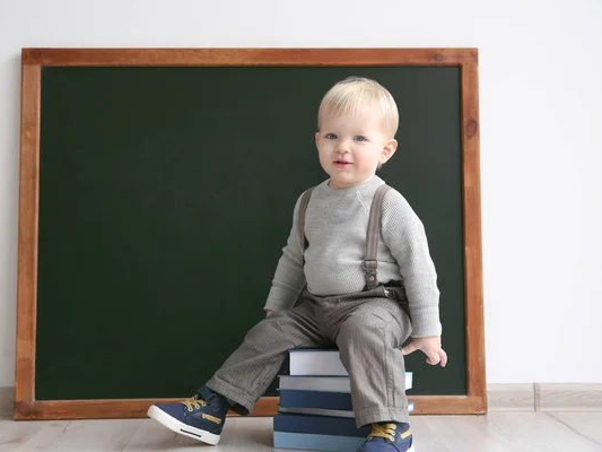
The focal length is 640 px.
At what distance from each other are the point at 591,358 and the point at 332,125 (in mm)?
1004

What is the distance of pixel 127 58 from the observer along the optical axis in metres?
1.74

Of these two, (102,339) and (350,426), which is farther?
(102,339)

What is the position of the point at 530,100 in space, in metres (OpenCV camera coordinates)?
(0.65, -0.36, 1.83)

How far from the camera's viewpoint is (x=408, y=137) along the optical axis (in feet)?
5.85

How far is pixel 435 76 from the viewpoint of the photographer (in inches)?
70.6

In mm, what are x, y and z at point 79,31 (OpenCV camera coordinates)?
(-612, -538, 1765)

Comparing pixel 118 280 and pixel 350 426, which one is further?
pixel 118 280

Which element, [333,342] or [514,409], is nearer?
[333,342]

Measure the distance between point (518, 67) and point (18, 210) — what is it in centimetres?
144

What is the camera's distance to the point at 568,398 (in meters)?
1.77

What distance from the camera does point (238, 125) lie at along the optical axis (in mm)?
1761

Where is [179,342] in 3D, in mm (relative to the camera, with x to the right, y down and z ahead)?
(-326, 313, 1713)

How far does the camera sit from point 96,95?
175 cm

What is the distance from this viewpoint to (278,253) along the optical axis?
1736 millimetres

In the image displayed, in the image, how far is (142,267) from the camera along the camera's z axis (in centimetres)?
172

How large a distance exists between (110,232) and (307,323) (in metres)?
0.62

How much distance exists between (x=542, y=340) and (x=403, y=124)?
0.71 m

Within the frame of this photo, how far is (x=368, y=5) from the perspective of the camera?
5.96ft

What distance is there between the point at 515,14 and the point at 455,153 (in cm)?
44

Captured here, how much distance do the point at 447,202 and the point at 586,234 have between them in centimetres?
41
